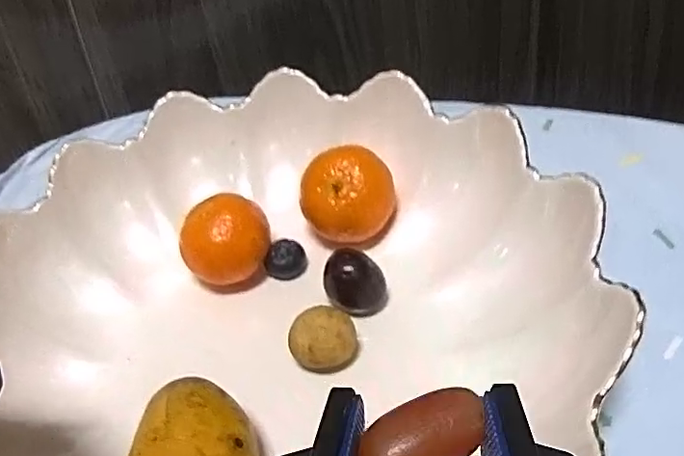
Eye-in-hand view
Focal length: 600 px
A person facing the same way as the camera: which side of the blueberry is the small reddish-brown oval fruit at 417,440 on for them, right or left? right
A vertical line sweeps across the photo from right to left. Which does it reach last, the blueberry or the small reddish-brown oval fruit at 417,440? the blueberry
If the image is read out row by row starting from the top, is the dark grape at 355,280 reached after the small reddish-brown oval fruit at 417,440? no
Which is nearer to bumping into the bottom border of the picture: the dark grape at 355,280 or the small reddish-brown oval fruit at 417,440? the small reddish-brown oval fruit
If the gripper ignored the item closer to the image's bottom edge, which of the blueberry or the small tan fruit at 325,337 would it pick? the blueberry
